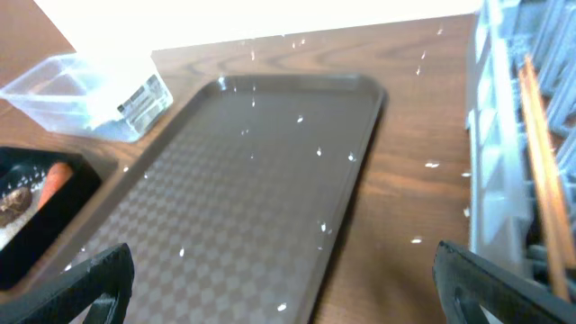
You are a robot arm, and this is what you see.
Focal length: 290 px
[INFO] depth margin the brown serving tray at column 226, row 198 over the spot at pixel column 129, row 273: 234 mm.
[INFO] the brown serving tray at column 226, row 198 / the spot at pixel column 324, row 272 distance: 140 mm.
[INFO] estimated depth of the spot at pixel column 324, row 272: 241 mm.
